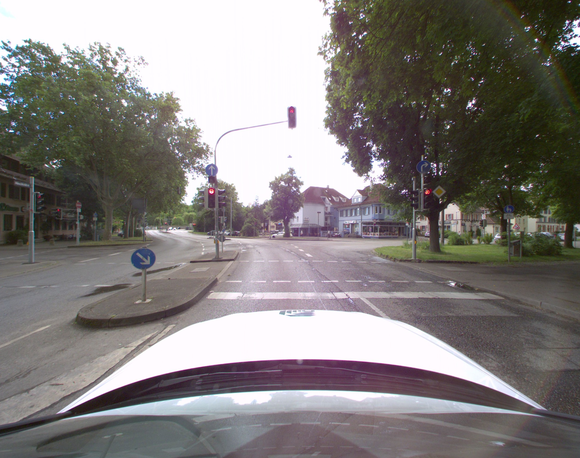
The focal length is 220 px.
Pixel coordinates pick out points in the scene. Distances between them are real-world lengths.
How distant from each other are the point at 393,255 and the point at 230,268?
8.54m

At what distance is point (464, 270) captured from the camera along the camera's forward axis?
8.33 m

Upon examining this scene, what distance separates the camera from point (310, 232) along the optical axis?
189ft

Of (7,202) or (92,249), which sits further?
(7,202)

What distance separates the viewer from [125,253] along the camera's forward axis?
48.4 feet

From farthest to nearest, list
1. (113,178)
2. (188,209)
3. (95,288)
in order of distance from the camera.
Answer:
(188,209)
(113,178)
(95,288)

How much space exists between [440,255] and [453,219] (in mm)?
47946

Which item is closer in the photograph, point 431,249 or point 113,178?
point 431,249

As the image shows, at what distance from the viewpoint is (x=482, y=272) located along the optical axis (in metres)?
8.04

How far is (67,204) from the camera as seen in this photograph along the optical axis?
31.4 metres

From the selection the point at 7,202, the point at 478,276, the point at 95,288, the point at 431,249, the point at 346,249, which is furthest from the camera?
the point at 7,202

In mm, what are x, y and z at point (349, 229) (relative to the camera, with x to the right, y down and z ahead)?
(13087, 337, 51203)

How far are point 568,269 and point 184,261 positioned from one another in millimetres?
16855

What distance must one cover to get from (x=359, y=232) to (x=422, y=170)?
39075 millimetres

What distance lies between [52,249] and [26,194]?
12033 mm

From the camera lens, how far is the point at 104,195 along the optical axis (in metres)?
22.6

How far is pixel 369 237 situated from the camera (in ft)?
148

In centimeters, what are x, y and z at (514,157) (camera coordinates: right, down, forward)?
(880, -278, 866)

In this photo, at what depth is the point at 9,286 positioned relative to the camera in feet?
20.0

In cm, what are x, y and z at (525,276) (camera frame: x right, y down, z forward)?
(793, 164, 745)

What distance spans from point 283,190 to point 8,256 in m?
26.8

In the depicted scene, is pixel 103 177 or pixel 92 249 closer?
pixel 92 249

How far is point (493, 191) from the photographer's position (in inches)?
795
